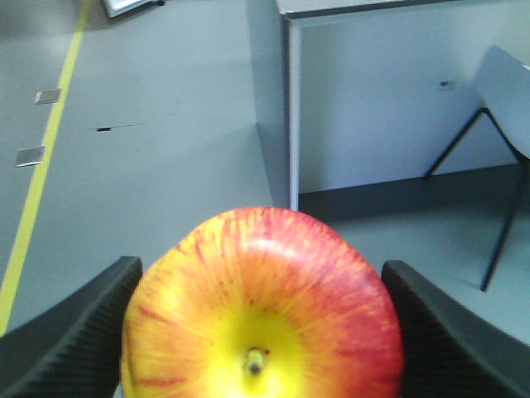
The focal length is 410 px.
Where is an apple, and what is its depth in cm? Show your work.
Position in the image: (261, 308)
Edge pixels: (129, 302), (392, 302)
Span in the image = 392 − 129 = 263 px
Actual span ≈ 6.5 cm
Depth = focal length × actual span / span in the image = 410 × 6.5 / 263 = 10.1 cm
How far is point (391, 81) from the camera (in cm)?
126.8
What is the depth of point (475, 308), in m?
1.331
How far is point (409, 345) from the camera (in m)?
0.097
